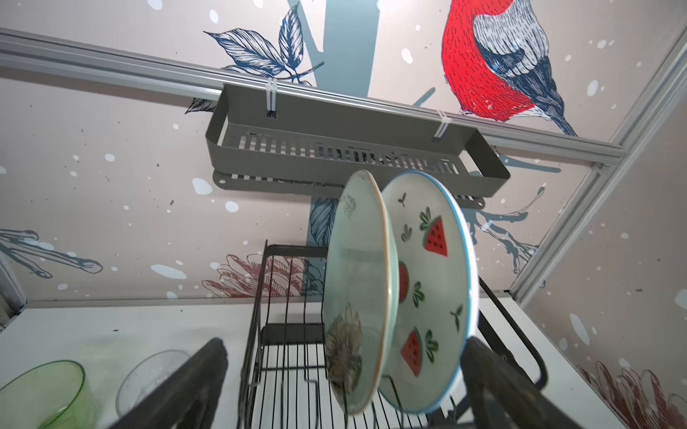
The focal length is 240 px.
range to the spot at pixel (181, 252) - 49.3 cm
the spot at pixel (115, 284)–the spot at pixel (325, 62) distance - 57.9 cm
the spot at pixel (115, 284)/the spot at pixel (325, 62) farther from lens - The spot at pixel (115, 284)
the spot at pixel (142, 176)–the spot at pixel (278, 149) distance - 25.8 cm
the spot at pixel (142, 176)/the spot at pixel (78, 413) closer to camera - The spot at pixel (78, 413)
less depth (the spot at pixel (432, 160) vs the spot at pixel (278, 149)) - The spot at pixel (278, 149)
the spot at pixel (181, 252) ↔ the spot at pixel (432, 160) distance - 51.9 cm
